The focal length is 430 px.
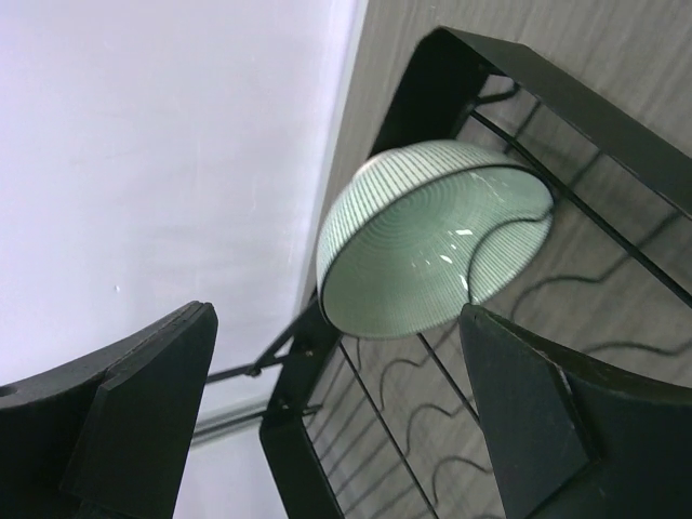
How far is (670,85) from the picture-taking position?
159 mm

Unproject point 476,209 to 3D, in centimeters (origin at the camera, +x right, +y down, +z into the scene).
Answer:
(6.1, -2.5, 20.0)

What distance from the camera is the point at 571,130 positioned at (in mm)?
178

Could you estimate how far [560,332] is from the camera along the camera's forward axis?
0.649ft

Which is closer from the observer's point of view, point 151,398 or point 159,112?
point 151,398

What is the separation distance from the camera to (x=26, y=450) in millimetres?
61

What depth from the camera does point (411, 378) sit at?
290mm

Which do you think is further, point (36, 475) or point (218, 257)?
point (218, 257)

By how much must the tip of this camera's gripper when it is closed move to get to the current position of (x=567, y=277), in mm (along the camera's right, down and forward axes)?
(104, -11, 44)

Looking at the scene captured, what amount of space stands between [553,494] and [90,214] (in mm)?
355

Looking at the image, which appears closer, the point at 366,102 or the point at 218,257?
the point at 366,102

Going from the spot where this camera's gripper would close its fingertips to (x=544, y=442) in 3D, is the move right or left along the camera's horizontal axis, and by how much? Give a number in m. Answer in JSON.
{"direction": "right", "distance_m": 0.046}

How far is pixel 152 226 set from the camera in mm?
364

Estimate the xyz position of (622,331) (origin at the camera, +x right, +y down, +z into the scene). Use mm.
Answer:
(116, 29, 177)

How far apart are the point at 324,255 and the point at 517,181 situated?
0.09 meters

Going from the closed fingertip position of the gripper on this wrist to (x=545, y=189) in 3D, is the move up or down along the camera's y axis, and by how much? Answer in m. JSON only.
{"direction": "up", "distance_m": 0.048}

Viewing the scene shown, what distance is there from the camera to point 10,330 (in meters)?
0.35

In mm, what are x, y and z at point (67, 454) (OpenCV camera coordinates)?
(-46, 32, 69)

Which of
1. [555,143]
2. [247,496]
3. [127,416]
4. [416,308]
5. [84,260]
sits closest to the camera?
[127,416]

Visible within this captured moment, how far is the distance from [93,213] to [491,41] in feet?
1.01

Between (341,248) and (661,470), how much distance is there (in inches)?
4.36

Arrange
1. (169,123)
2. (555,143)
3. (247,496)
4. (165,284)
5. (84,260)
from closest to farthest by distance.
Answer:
(555,143)
(169,123)
(84,260)
(165,284)
(247,496)

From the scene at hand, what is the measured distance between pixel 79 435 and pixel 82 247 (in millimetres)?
321

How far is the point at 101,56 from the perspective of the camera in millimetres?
273

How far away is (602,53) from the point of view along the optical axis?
0.580 feet

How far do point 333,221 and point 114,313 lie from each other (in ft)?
1.05

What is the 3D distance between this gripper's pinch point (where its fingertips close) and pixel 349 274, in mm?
51
